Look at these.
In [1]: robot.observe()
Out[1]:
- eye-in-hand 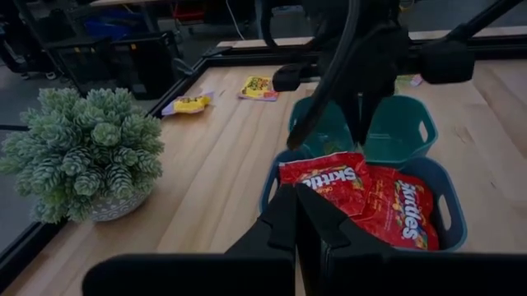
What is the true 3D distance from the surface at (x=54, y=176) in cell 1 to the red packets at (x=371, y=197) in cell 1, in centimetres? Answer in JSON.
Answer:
{"value_cm": 26.3}
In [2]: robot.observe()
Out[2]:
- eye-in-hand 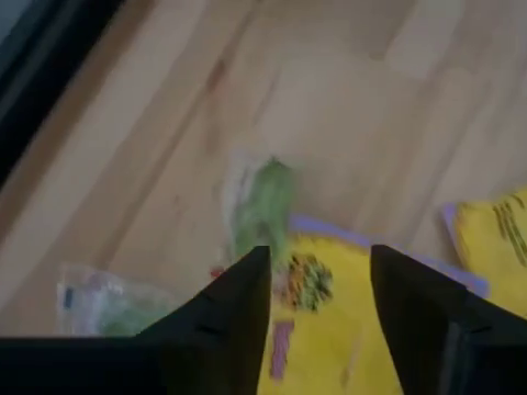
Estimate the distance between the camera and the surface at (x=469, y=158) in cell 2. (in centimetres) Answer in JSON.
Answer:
{"value_cm": 14.8}
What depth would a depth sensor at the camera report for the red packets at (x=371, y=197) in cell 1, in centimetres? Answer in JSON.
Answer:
{"value_cm": 21.9}
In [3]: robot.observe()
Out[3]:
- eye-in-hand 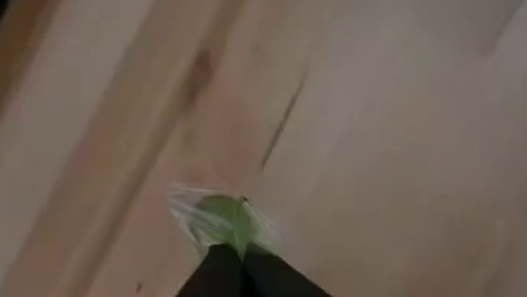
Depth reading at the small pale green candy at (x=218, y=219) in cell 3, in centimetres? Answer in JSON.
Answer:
{"value_cm": 14.4}
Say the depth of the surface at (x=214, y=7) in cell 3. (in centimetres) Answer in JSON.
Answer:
{"value_cm": 14.9}
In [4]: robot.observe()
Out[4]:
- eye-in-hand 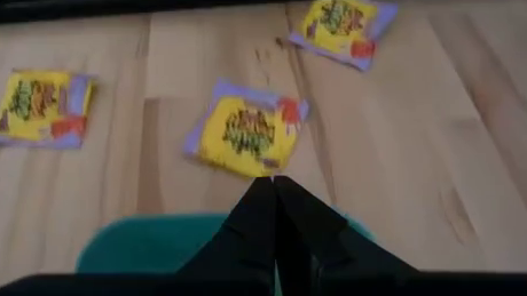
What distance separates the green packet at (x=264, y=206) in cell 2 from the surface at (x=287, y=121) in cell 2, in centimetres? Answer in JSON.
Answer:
{"value_cm": 4.2}
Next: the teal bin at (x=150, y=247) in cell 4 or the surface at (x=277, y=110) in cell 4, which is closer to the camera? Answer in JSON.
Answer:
{"value": "teal bin at (x=150, y=247) in cell 4"}
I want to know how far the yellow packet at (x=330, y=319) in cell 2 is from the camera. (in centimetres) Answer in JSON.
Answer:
{"value_cm": 13.7}
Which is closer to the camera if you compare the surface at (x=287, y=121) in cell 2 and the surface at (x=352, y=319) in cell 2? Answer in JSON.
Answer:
{"value": "surface at (x=352, y=319) in cell 2"}
